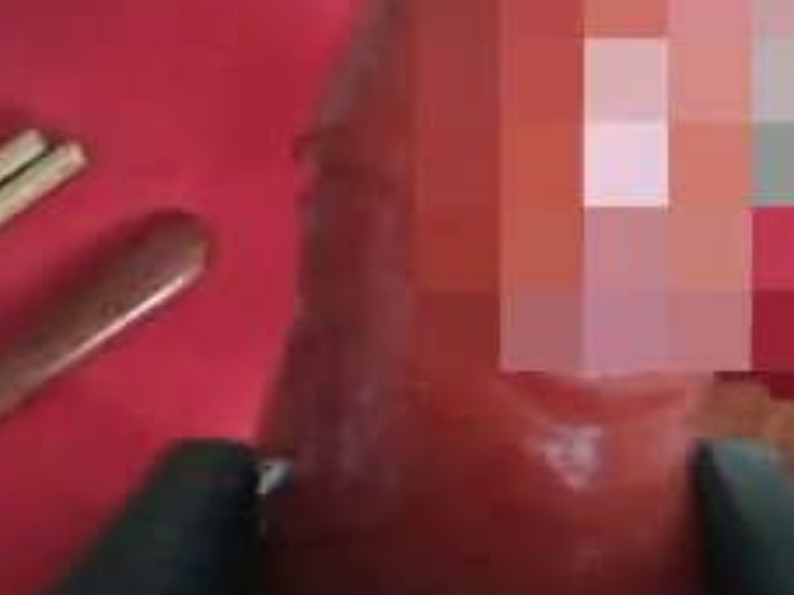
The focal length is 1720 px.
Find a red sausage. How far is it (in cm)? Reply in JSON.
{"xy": [487, 386], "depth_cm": 9.6}
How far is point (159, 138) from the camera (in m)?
0.40
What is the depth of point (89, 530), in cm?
37.0
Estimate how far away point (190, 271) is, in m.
0.38
